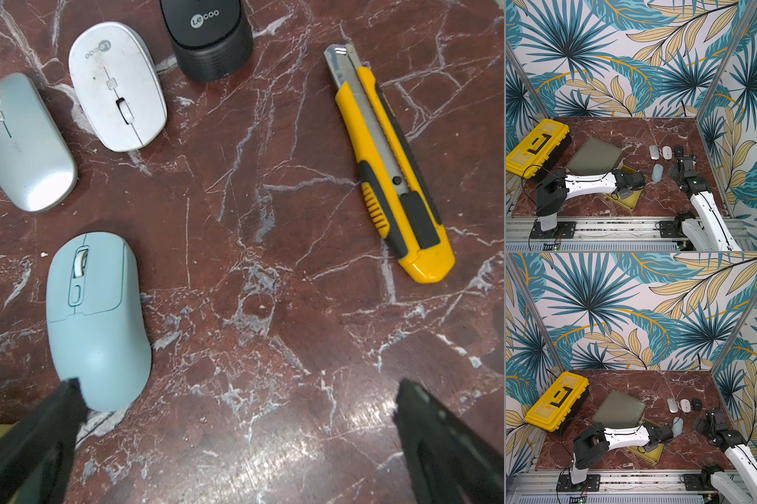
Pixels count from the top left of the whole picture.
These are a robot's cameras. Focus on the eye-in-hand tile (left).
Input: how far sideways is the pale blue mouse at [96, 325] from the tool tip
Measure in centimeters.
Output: left by 8.7
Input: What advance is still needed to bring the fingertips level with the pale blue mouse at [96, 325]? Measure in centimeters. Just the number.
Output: 8.5
